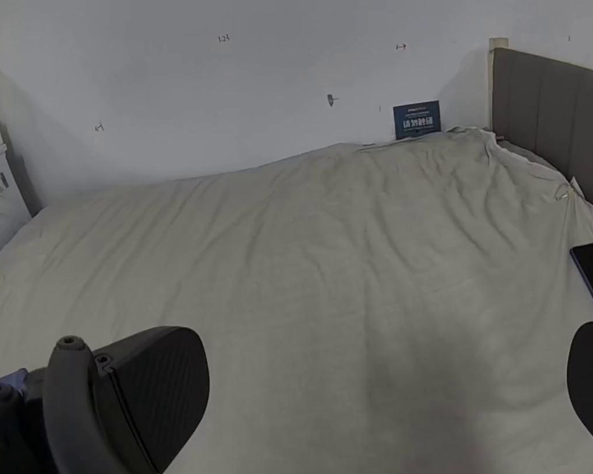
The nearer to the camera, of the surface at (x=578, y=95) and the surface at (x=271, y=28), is the surface at (x=578, y=95).
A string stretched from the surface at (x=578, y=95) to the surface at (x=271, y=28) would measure 96.0 centimetres.
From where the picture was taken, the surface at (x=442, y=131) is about 107.8 centimetres away.
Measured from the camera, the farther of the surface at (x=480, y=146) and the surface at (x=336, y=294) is the surface at (x=480, y=146).
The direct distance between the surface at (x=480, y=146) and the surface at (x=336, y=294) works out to 68.1 centimetres.
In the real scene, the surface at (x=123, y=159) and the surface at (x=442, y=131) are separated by 131.8 centimetres, point to point.
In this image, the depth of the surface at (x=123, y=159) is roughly 130.7 centimetres.
